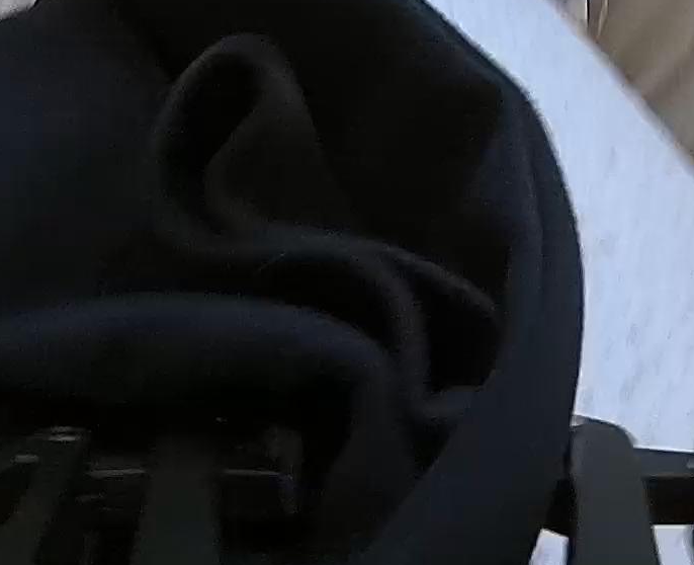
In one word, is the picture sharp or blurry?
Blurry
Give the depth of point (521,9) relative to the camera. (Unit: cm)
About 107.0 centimetres.
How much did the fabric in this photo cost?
Can't tell from the photo
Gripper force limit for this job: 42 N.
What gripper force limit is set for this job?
42 N
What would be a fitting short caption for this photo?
Rumpled dark fabric seen up close
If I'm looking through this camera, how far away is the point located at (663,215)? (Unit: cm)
About 83.9 centimetres.
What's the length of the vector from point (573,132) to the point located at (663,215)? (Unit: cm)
About 14.9 centimetres.
